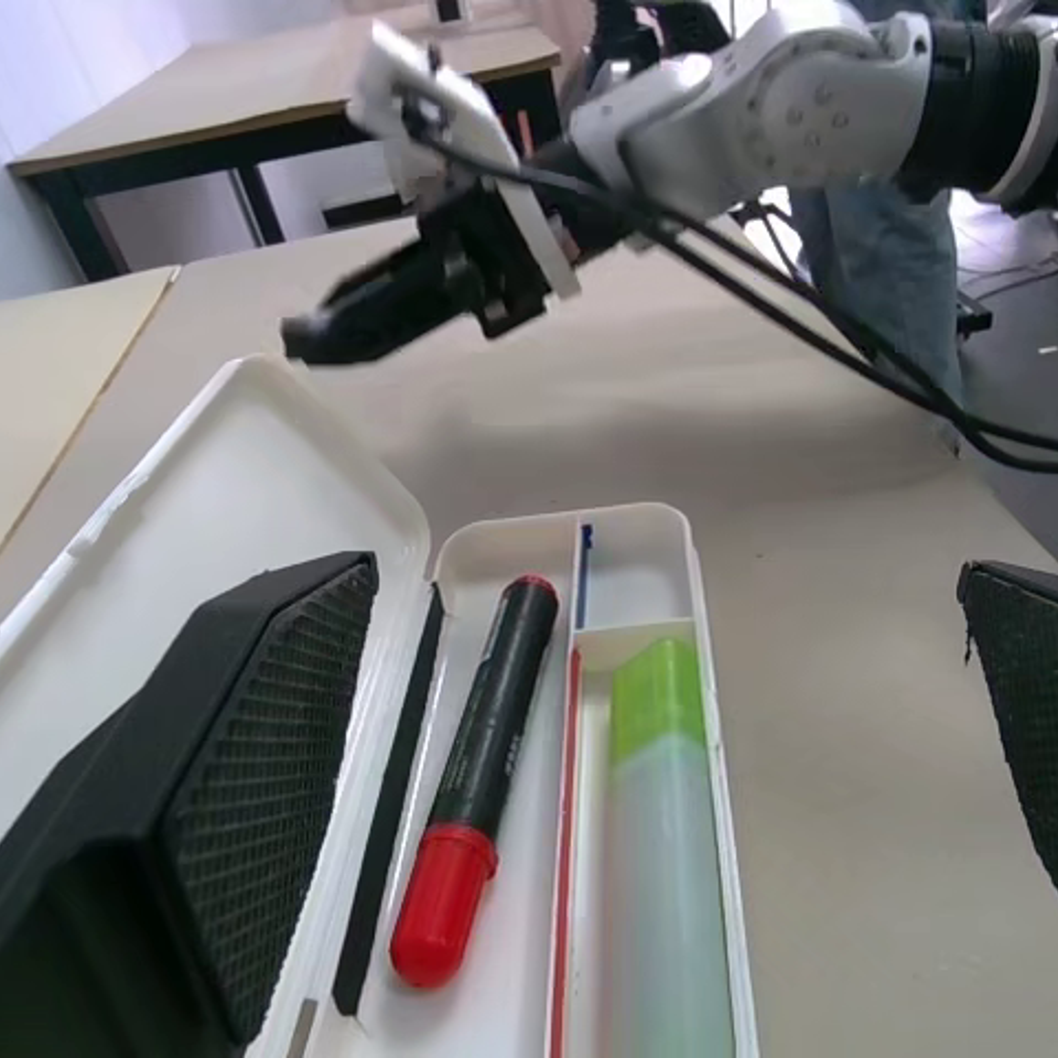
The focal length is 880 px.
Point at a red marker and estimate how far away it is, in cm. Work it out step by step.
Location: (452, 869)
Endpoints: (443, 770), (508, 792)
Size in the image = √((508 - 443)² + (792 - 770)²) = 69 px
Physical size ≈ 1.7 cm
Distance from the camera = focal length · physical size / size in the image = 880 · 1.7 / 69 = 21.7 cm
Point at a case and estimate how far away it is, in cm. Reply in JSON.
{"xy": [256, 483], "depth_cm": 25.1}
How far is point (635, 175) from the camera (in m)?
0.310
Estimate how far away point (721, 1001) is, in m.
0.164
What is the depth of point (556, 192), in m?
0.302
